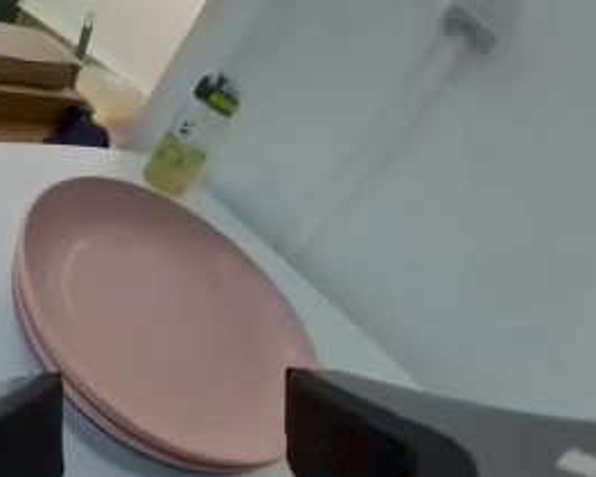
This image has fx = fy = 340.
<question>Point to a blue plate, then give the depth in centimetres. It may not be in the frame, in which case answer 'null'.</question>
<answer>null</answer>
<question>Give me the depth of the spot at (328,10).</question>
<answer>I'd say 48.5cm.</answer>
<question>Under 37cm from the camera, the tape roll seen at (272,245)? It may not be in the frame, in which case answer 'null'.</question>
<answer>null</answer>
